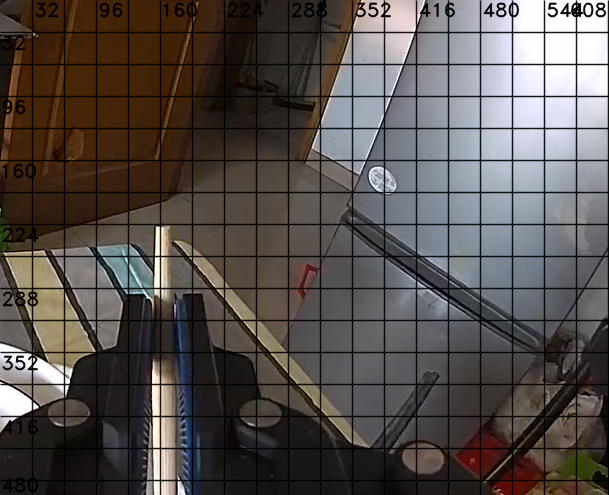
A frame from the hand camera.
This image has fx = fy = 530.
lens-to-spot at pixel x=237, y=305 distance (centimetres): 55.3
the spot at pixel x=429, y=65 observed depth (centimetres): 88.0
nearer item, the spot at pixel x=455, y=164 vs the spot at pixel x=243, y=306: spot at pixel x=243, y=306
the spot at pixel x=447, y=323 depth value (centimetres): 97.3
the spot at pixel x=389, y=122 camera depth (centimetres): 94.8
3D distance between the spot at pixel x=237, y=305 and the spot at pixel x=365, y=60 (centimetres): 245.5
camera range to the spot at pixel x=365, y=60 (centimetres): 273.0
